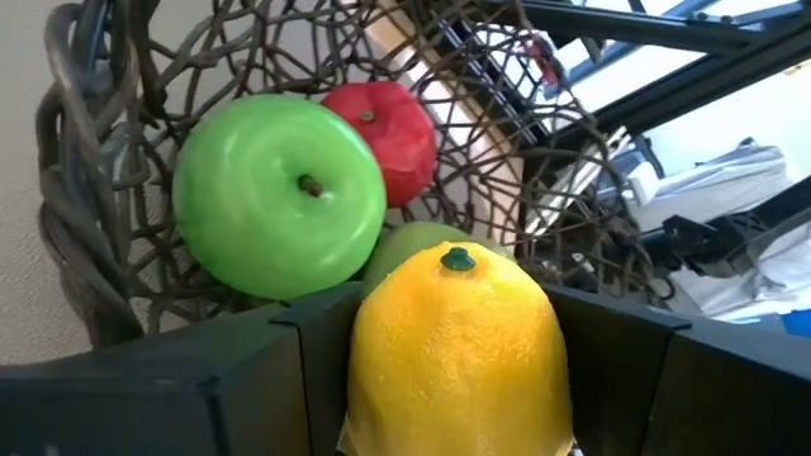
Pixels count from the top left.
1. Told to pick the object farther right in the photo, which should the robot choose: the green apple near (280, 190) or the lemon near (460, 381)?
the lemon
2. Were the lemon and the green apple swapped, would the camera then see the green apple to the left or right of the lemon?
right
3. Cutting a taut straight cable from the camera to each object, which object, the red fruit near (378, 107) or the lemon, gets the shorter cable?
the lemon
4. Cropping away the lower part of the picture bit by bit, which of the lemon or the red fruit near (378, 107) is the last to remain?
the red fruit
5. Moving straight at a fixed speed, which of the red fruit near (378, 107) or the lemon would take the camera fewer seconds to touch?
the lemon
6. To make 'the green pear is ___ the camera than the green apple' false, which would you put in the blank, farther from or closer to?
closer to
